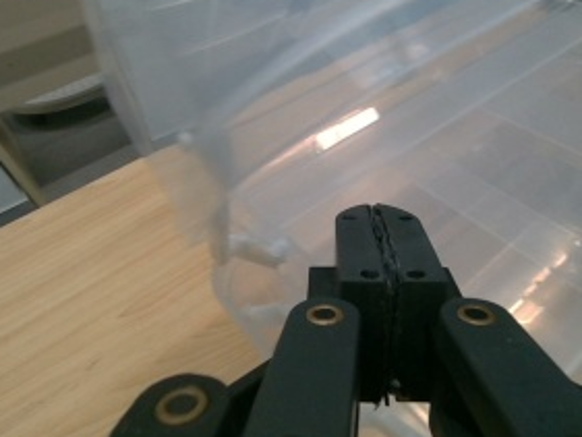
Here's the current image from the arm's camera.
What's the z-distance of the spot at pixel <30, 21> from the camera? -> 118.9 centimeters
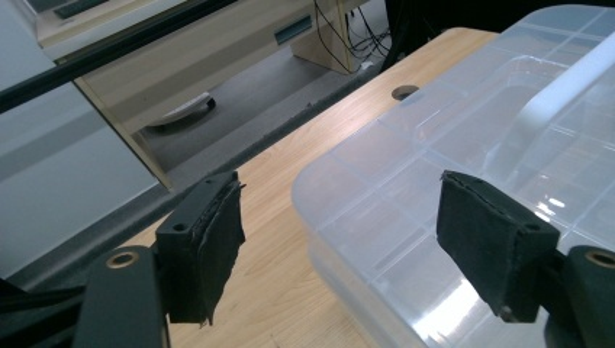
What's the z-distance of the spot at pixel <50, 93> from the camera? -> 105.9 centimeters
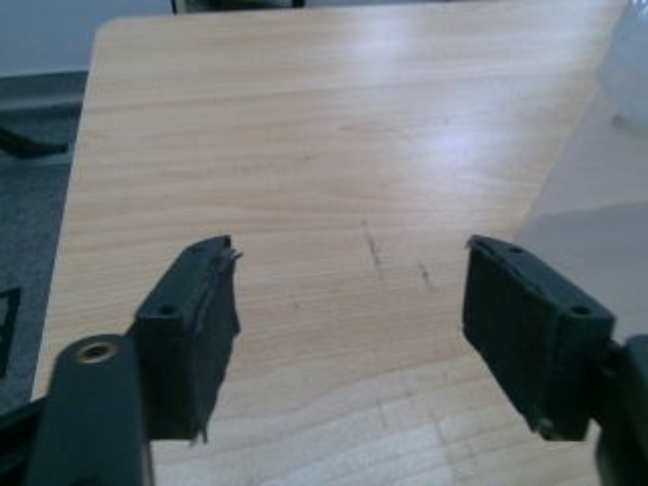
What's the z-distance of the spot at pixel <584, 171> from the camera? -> 18.3 centimeters
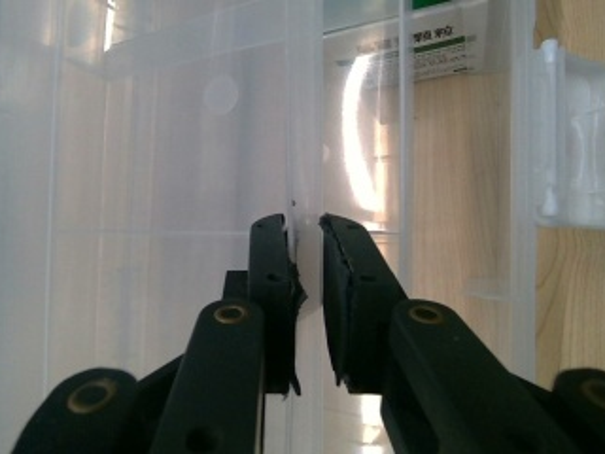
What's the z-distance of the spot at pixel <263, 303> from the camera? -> 8.0 centimeters
